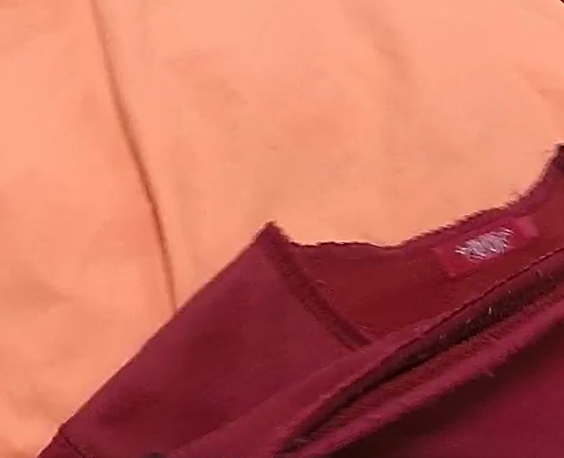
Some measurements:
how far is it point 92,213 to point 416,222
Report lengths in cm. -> 14.5 centimeters
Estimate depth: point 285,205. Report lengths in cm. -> 26.8 centimeters
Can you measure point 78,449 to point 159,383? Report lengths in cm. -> 3.5 centimeters
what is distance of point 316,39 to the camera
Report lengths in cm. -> 33.3 centimeters
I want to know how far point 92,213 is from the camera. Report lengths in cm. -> 24.4 centimeters
